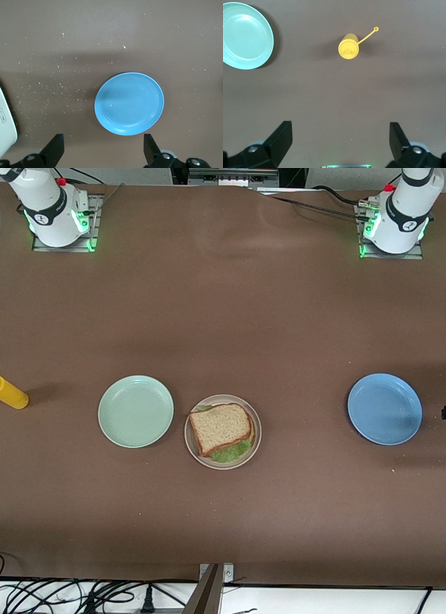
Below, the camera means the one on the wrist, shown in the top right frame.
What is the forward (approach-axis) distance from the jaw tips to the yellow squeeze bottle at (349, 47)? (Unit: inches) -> 8.5 inches.
